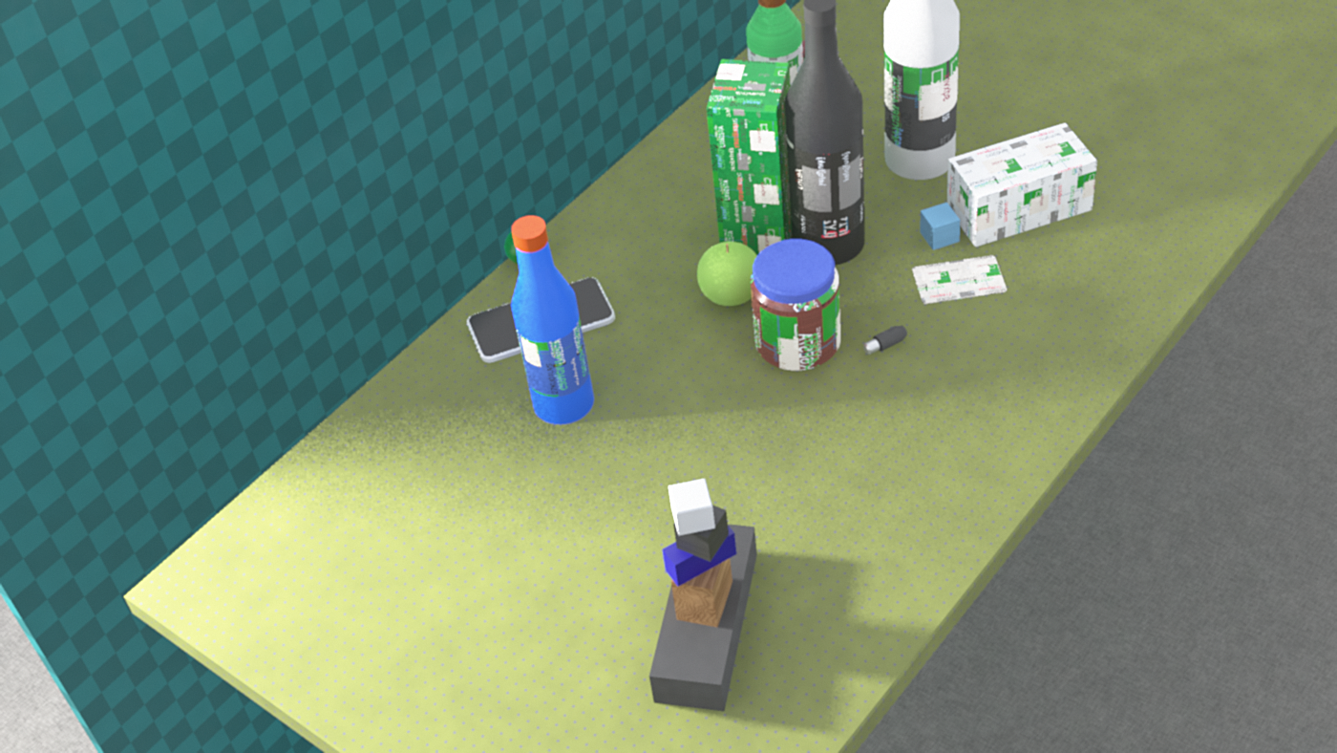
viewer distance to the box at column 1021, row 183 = 1.81m
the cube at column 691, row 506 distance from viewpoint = 1.41m
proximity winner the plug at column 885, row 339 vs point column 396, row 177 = the plug at column 885, row 339
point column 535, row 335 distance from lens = 1.65m
